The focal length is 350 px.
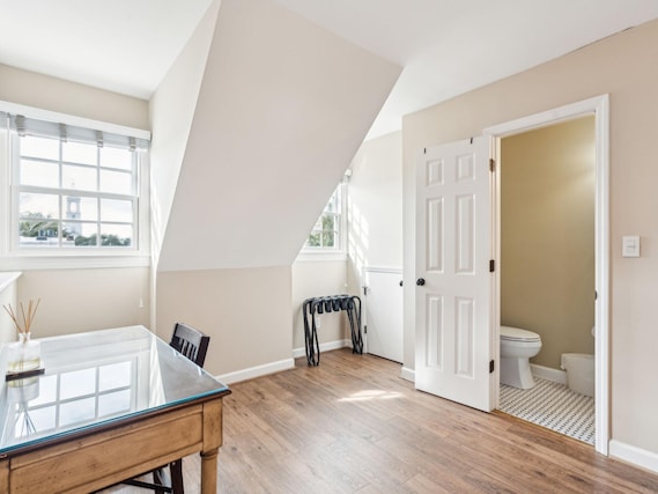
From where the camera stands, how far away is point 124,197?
304 centimetres

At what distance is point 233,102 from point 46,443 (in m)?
1.94

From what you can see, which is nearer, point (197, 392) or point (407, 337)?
point (197, 392)

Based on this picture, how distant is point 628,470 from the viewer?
196cm

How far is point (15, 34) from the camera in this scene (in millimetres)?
2134

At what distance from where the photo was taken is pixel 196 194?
101 inches

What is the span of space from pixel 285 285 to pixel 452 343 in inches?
68.4

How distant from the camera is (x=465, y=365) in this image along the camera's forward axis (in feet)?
9.05

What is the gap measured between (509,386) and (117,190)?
3899 mm

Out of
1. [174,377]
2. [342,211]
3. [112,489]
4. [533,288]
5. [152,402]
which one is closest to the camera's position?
[152,402]

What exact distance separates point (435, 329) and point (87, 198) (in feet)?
10.2

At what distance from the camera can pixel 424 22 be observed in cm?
202

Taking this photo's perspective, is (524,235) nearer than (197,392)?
No

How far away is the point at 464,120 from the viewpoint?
9.39ft

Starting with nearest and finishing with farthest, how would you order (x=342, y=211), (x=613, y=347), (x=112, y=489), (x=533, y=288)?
(x=112, y=489)
(x=613, y=347)
(x=533, y=288)
(x=342, y=211)

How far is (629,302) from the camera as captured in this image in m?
2.07

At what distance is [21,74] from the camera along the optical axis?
8.35ft

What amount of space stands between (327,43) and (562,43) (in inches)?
58.1

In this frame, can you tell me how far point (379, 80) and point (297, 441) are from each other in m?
2.53

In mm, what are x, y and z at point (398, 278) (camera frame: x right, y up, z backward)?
(758, -341, -3826)

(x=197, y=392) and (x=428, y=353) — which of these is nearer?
(x=197, y=392)

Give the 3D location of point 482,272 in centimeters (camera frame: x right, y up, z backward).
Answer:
(117, -19, -267)

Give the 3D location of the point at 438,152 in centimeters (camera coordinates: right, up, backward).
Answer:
(91, 79, -292)
